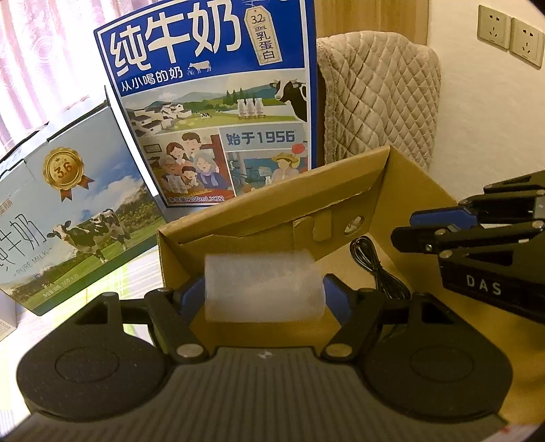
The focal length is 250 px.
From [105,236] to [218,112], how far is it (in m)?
0.198

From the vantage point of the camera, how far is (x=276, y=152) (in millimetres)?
282

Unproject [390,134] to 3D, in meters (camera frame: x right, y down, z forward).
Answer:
(0.267, -0.174, 0.473)

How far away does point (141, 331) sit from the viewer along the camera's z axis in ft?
0.778

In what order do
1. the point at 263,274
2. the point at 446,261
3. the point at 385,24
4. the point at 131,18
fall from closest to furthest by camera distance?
the point at 446,261 → the point at 263,274 → the point at 131,18 → the point at 385,24

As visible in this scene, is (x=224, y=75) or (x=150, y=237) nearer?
(x=224, y=75)

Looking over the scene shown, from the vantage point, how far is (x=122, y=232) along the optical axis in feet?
0.913

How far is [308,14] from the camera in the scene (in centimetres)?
16.5

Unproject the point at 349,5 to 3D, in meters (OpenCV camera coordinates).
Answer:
(0.147, -0.365, 0.307)

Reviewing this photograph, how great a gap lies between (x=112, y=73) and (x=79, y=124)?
8.0cm

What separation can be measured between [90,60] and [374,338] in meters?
1.230

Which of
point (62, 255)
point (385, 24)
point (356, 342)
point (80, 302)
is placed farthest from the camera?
point (385, 24)

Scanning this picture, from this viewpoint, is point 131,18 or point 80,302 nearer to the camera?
point 131,18

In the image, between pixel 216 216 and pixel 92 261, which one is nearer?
pixel 216 216

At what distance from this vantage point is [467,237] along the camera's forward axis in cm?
10.2

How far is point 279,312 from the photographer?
0.131 m

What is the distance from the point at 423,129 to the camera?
1.666 feet

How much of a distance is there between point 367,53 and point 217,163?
12.52 inches

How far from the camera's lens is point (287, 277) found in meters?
0.140

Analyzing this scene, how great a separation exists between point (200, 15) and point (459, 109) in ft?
2.027

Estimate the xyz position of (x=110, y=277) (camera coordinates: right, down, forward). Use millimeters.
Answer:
(-212, 84, 294)

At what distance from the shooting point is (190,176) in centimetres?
31.9

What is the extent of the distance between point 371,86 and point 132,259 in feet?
1.552
